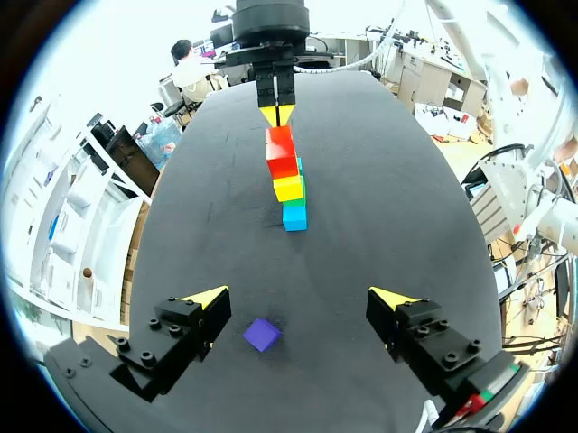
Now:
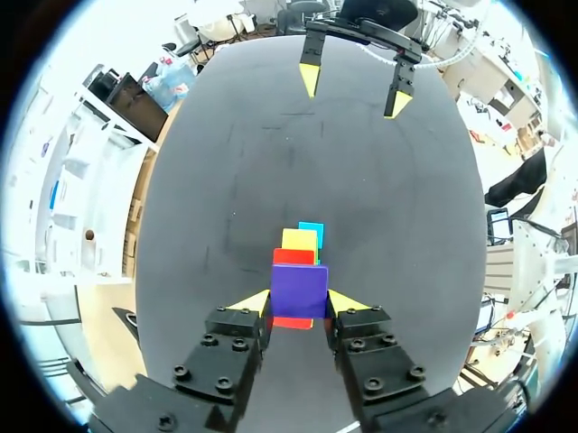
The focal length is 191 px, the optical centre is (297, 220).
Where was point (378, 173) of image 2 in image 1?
[336, 136]
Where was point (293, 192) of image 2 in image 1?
hidden
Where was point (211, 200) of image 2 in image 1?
[215, 174]
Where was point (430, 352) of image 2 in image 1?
[447, 258]
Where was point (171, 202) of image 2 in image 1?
[179, 185]
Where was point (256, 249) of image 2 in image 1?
[252, 193]
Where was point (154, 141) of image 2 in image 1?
[149, 194]
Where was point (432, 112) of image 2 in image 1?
[371, 100]
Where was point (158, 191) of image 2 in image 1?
[168, 182]
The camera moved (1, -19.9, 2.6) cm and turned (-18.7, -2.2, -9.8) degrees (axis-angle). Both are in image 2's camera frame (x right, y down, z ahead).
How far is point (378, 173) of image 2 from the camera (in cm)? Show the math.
Match in image 1: (336, 136)
Lens distortion: too large to triangulate
Depth by eye ~ 26.8 cm
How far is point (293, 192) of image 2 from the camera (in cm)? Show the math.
Match in image 1: hidden, so can't triangulate
Depth by eye ~ 27.4 cm
